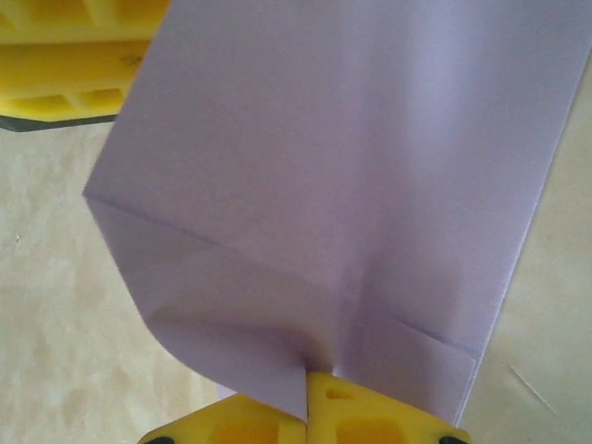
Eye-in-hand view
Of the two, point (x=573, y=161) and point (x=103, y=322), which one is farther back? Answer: point (x=103, y=322)
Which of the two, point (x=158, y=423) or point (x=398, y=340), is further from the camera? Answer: point (x=158, y=423)
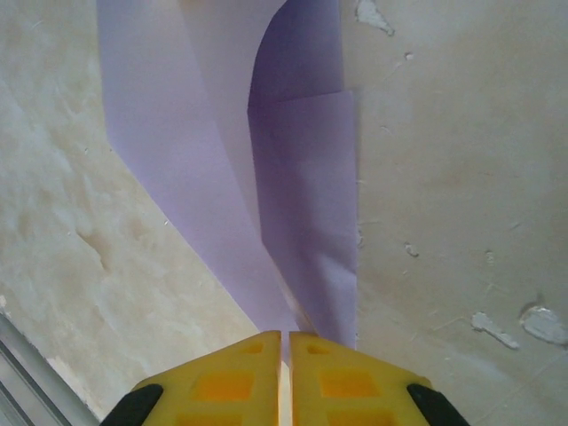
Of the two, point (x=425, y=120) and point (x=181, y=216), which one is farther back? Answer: point (x=181, y=216)
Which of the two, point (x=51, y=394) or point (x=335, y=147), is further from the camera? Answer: point (x=51, y=394)
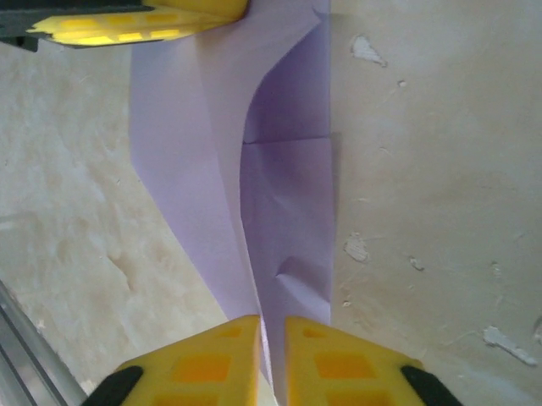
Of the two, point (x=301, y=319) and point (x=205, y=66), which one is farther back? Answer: point (x=205, y=66)
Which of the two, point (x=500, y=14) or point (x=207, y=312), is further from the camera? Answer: point (x=207, y=312)
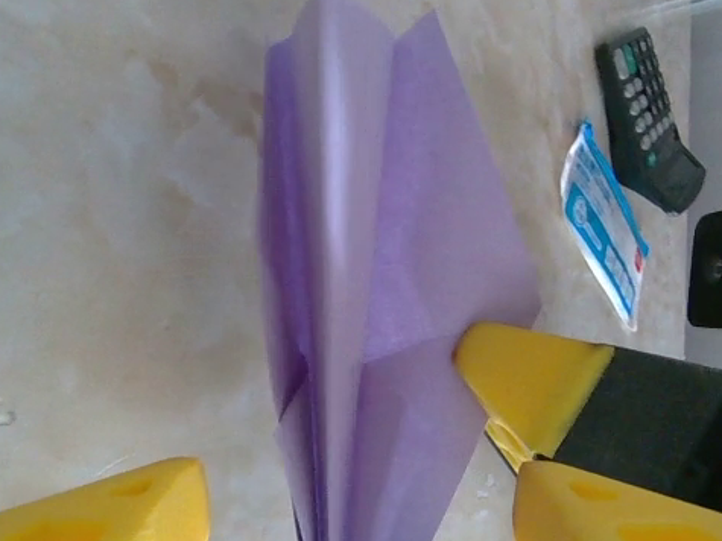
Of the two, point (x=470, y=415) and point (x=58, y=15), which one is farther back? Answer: point (x=470, y=415)
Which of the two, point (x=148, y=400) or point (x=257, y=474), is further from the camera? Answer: point (x=257, y=474)
